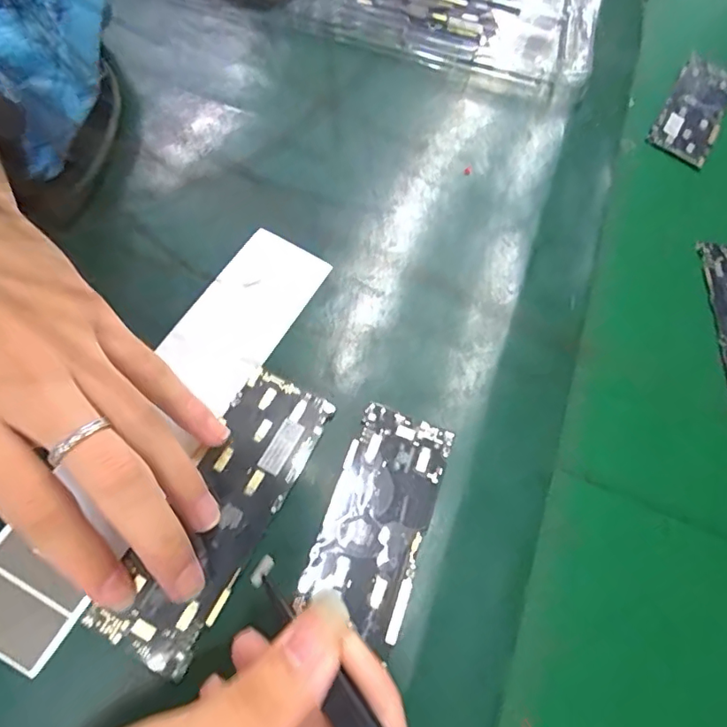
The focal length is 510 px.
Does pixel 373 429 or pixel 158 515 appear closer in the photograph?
pixel 158 515

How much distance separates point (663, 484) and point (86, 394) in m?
0.270

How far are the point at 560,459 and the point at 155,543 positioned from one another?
0.610ft

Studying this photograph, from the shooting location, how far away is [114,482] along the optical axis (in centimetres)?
17.4

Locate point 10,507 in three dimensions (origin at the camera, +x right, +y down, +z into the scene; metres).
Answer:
(-0.119, 0.048, 0.172)

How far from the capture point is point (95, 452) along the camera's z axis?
174mm

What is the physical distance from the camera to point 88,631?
195 millimetres

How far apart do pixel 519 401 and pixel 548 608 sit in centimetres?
9.8

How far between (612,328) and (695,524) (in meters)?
0.112

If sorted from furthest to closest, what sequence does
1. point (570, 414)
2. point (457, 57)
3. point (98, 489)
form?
1. point (457, 57)
2. point (570, 414)
3. point (98, 489)

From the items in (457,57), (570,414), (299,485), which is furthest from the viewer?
(457,57)

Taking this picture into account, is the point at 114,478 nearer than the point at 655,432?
Yes

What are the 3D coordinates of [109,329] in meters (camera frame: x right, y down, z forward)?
(-0.103, -0.014, 0.206)

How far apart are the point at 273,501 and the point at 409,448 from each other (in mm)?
67

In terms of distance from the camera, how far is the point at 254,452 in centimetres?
23.3

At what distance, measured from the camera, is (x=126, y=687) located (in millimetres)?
190

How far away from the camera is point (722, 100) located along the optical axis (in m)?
0.408

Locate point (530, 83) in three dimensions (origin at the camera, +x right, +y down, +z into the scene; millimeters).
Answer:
(119, -200, 366)

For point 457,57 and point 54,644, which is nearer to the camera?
point 54,644

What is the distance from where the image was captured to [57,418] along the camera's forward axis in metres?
0.176

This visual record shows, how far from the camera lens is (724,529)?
0.845ft

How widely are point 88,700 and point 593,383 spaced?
265 mm

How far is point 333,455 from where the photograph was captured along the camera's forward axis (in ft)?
0.781
